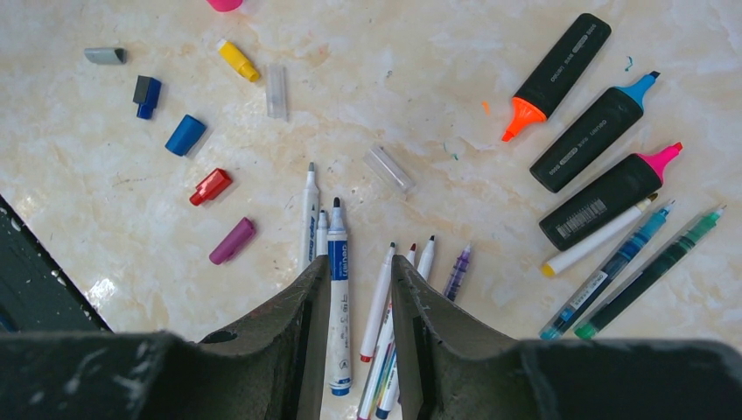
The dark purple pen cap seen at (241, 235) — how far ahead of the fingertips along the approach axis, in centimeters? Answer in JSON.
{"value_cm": 9.0}

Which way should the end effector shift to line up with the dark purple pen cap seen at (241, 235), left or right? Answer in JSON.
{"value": "left"}

